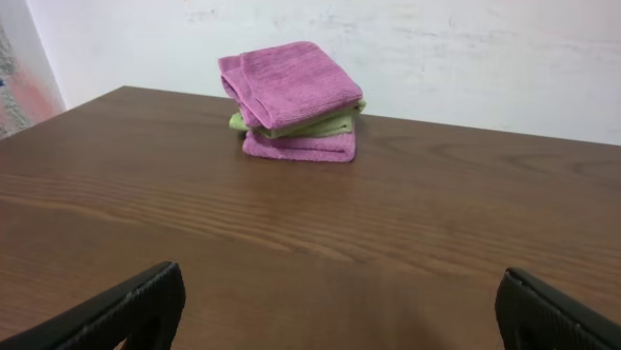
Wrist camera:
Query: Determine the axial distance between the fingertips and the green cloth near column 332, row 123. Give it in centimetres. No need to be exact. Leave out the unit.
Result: 39
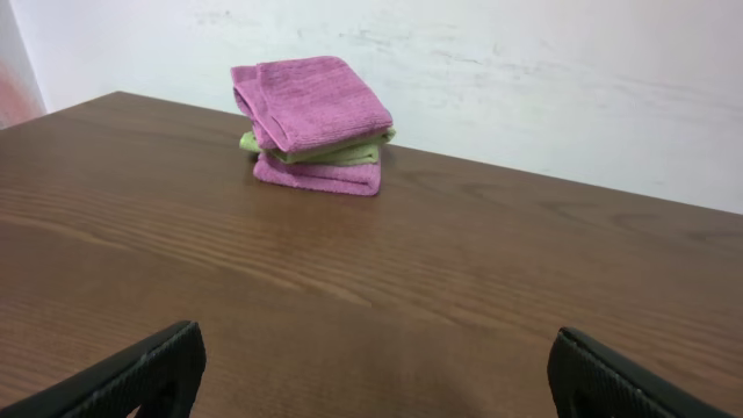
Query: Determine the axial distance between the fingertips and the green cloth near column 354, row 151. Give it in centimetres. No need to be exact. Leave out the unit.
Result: 39
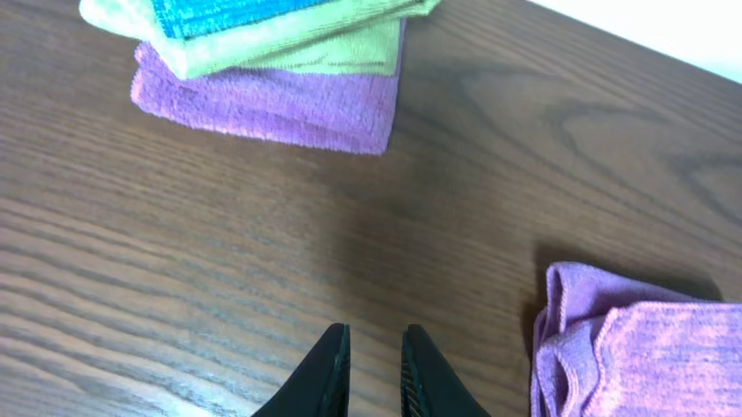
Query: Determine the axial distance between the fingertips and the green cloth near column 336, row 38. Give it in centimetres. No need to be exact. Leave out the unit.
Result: 16
